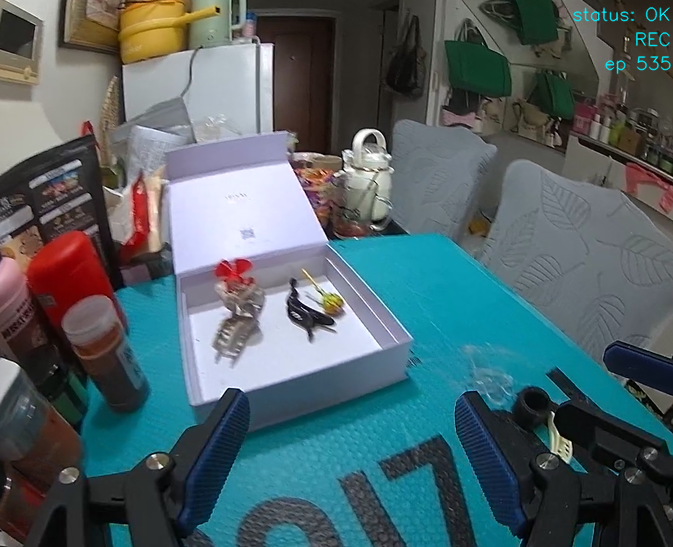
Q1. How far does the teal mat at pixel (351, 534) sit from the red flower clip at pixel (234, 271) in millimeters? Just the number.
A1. 321

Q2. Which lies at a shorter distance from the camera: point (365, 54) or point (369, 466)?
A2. point (369, 466)

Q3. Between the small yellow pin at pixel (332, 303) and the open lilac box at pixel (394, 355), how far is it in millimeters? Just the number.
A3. 129

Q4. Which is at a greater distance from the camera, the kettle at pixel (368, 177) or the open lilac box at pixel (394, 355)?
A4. kettle

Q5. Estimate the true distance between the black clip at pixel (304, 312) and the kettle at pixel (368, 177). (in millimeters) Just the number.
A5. 356

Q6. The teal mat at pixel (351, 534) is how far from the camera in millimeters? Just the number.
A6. 204

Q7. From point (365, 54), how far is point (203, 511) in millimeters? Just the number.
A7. 3686

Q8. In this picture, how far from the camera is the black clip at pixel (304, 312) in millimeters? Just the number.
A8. 410

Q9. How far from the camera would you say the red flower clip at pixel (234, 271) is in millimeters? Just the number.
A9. 406

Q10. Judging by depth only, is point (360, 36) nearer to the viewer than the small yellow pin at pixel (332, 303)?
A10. no

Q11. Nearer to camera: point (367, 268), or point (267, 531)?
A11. point (267, 531)

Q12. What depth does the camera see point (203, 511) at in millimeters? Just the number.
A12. 64

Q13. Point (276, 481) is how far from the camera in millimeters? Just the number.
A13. 245

